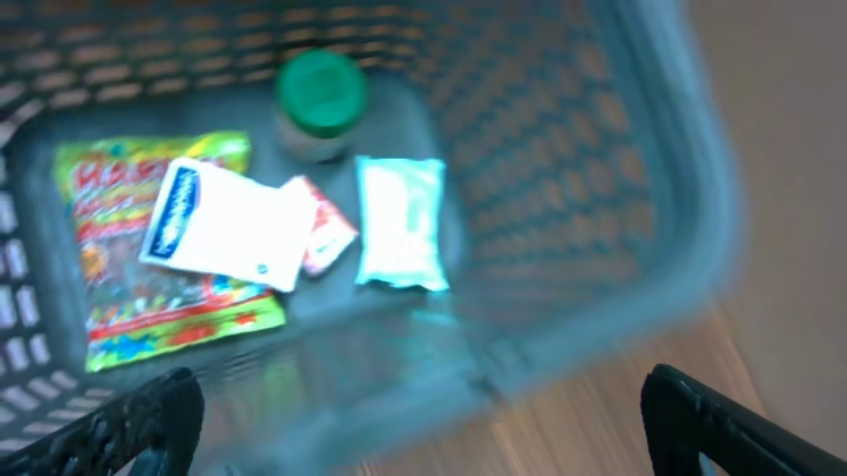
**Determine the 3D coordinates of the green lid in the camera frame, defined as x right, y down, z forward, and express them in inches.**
-3.1, -4.7, 13.1

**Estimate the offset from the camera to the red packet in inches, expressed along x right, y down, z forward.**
-3.1, -0.2, 14.7

